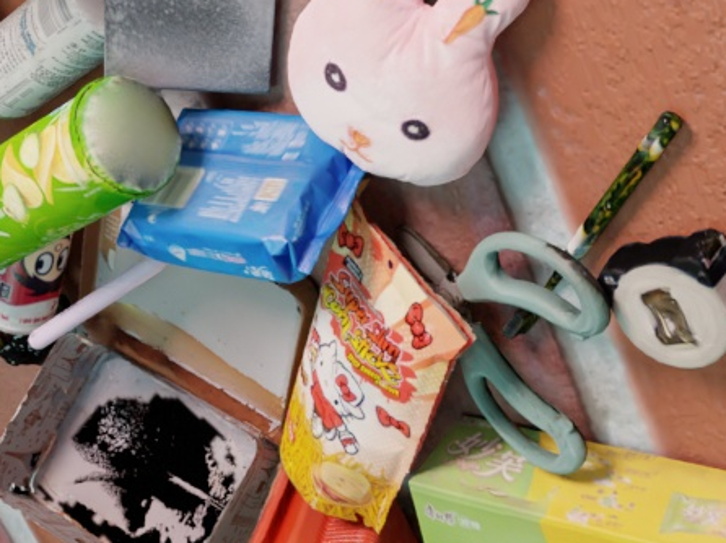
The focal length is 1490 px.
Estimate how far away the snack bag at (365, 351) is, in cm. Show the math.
Endpoints: (413, 268), (305, 501)
Actual span: about 15.3 cm
Span in pixels = sqrt((413 - 305)^2 + (501 - 268)^2) = 257 px
Distance from the camera = focal length * actual span / span in pixels = 1490 * 15.3 / 257 = 88.7 cm
